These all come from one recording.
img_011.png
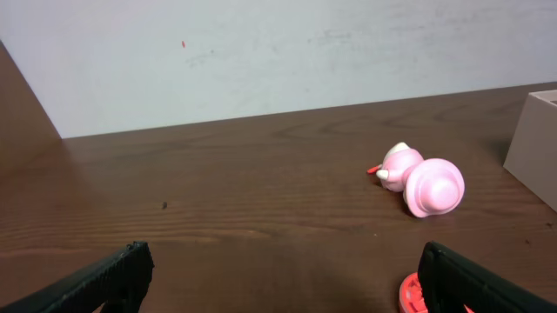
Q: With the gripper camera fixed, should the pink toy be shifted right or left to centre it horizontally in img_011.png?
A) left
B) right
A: A
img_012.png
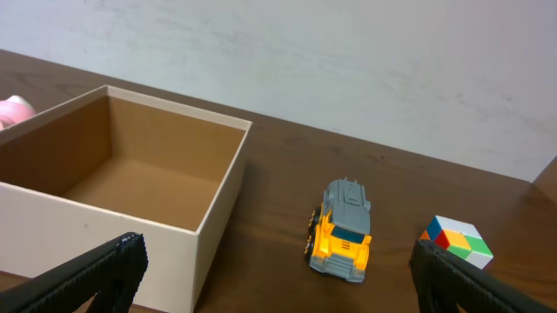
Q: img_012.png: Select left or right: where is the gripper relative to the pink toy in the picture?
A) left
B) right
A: B
